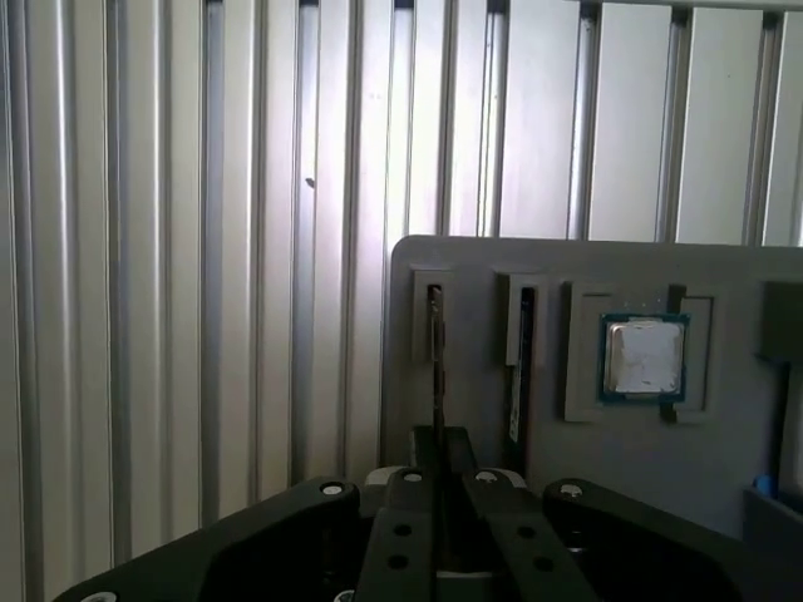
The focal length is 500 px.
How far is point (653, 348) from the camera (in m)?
0.199
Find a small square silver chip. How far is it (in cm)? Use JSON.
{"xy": [643, 345], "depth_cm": 19.9}
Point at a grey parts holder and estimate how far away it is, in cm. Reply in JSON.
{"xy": [684, 452], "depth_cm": 21.6}
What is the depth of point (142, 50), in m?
0.205
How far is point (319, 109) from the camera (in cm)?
20.8
